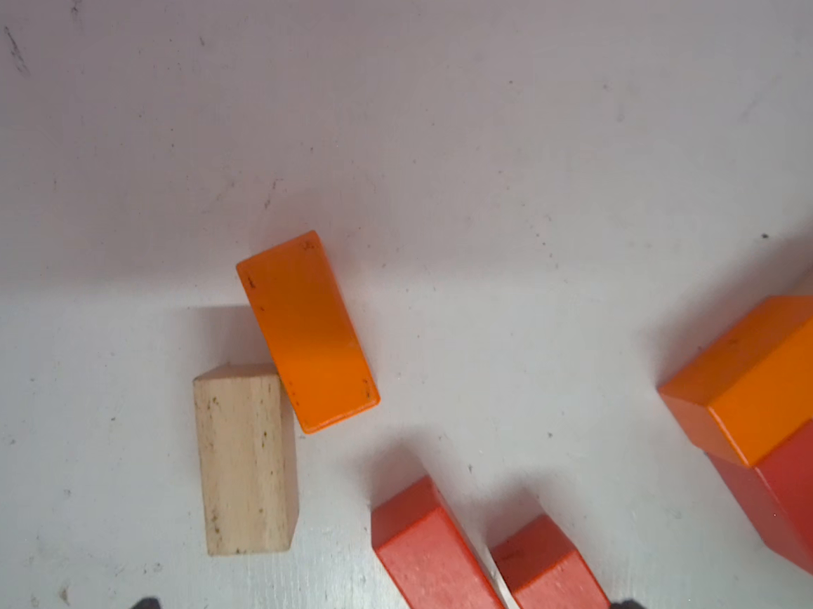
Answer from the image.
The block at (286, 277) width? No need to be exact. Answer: ~0.03 m
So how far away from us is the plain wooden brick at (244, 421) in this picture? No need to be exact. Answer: ~0.16 m
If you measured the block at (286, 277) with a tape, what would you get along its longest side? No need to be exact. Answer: ~0.06 m
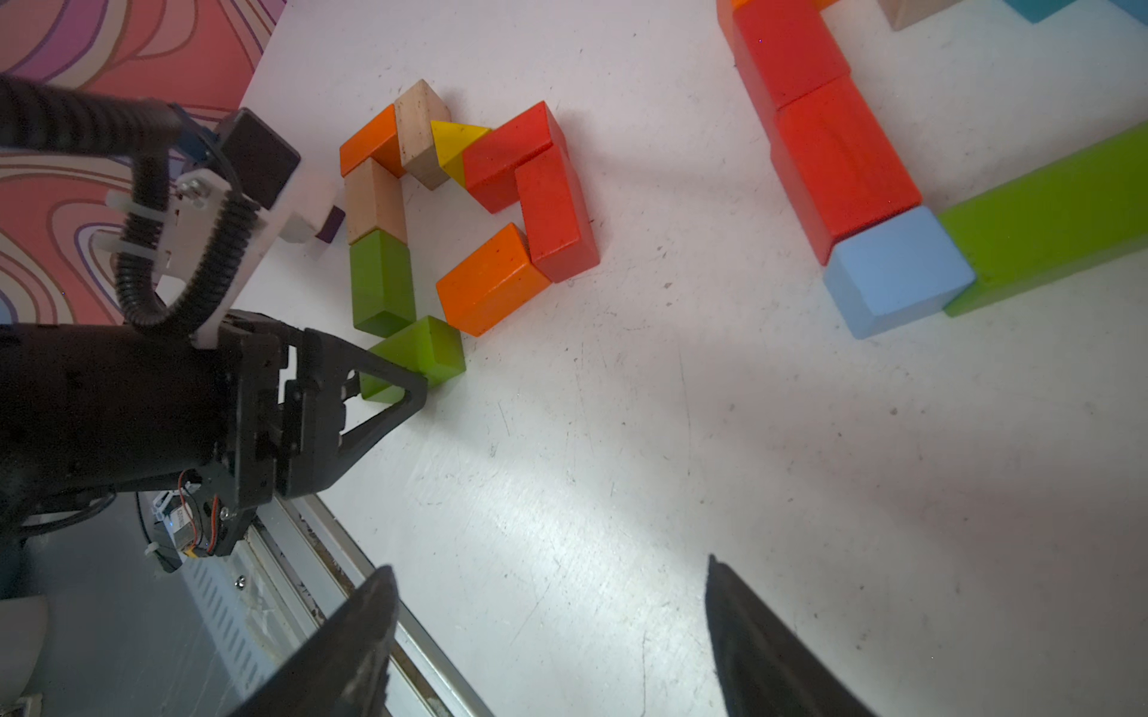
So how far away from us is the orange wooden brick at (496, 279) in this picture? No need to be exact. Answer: ~0.23 m
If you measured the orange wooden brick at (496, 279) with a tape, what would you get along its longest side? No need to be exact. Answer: ~0.06 m
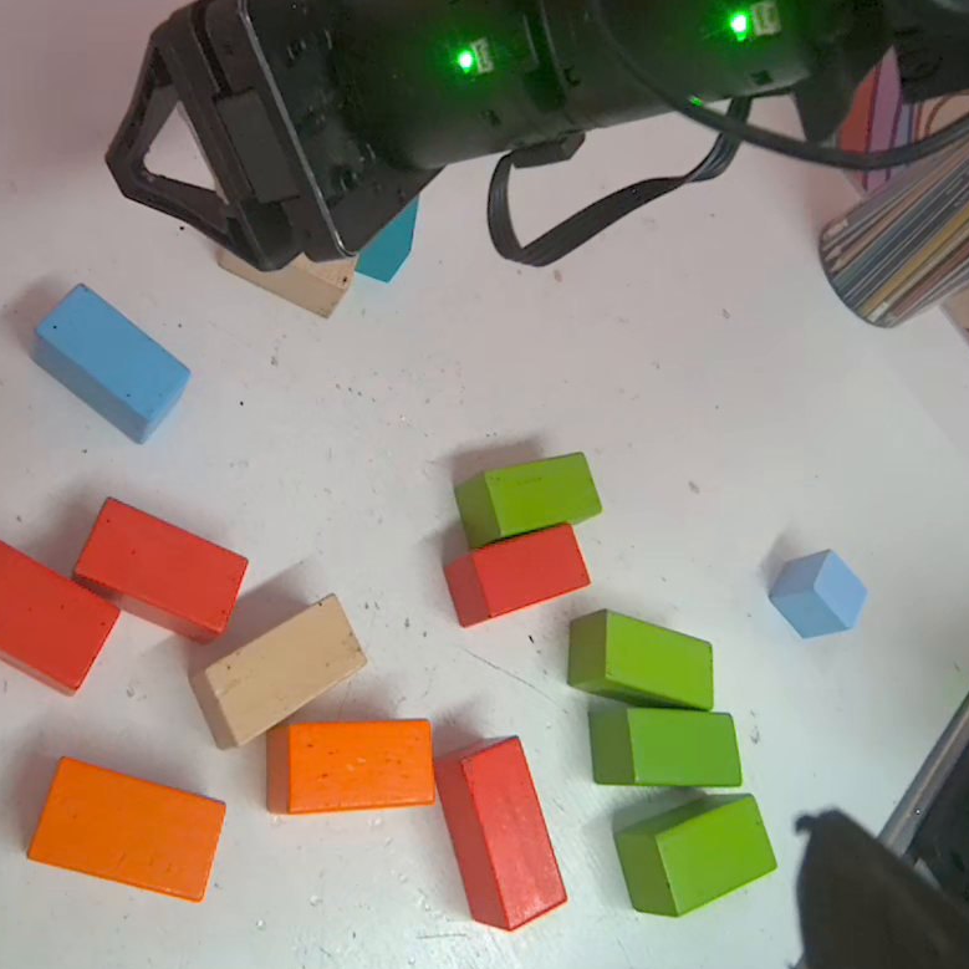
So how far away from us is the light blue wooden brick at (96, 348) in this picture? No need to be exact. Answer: ~0.34 m
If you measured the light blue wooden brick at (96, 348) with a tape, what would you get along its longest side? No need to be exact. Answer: ~0.06 m
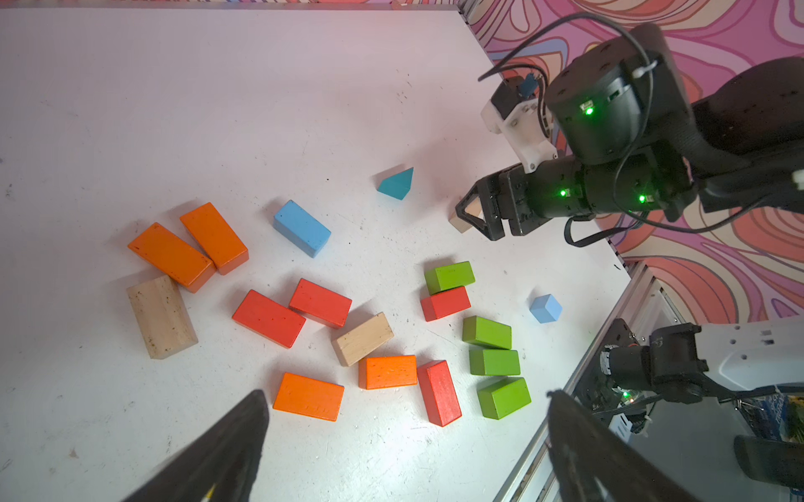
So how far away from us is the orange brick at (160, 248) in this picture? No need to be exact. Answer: ~0.25 m
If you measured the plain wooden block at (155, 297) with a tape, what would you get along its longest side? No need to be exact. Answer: ~0.06 m
